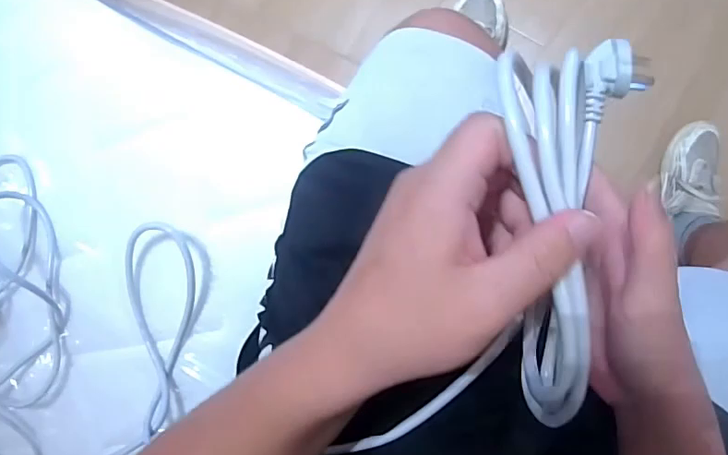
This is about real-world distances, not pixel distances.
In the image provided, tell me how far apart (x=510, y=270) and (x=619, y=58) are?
14.5 cm

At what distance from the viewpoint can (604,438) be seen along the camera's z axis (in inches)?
12.64

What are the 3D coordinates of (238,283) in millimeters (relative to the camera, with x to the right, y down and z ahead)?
(-118, 51, 522)

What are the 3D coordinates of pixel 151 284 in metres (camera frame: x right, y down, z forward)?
(-0.209, 0.051, 0.531)

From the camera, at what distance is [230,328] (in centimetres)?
52.6

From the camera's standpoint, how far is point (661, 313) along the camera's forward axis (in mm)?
219

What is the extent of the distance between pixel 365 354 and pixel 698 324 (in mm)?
270

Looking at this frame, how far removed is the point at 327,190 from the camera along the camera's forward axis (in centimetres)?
39.9

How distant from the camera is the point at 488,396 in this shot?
34.5cm

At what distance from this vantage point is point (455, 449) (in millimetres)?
341

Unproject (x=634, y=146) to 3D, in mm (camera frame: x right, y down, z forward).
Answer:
(443, -147, 862)

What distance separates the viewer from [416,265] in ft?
0.704

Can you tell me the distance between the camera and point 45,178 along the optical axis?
55.6cm

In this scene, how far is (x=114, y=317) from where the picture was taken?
53.2 centimetres
